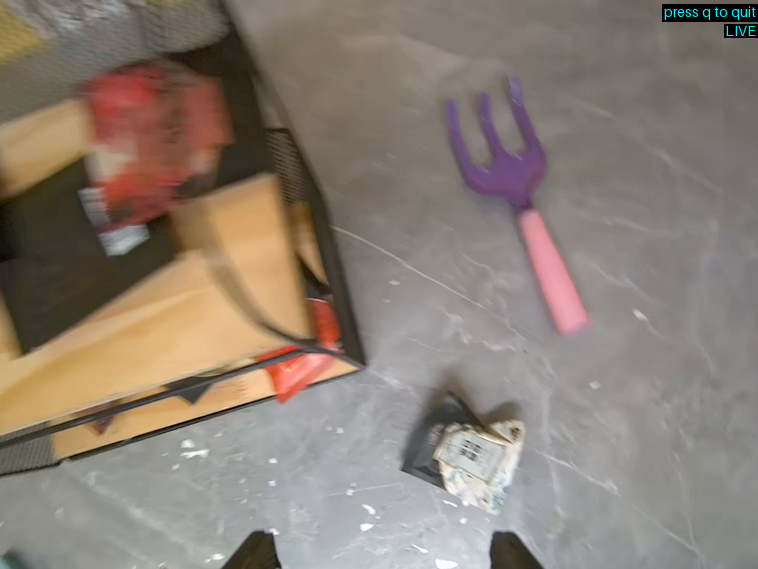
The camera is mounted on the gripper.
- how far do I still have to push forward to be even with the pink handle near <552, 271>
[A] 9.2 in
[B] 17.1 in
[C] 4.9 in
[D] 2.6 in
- A
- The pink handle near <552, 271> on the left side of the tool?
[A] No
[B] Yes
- A
